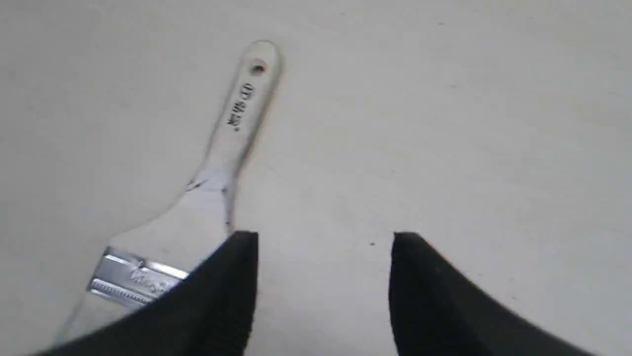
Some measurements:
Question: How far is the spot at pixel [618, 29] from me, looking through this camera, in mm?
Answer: That's 310 mm.

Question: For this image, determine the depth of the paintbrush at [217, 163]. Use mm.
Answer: Somewhere near 290 mm.

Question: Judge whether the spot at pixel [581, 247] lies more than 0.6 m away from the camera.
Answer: no

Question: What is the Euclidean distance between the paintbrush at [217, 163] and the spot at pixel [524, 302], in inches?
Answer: It comes to 8.0 in.

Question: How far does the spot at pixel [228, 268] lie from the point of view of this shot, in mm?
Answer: I'd say 92 mm.

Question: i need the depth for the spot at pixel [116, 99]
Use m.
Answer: That's 0.318 m.

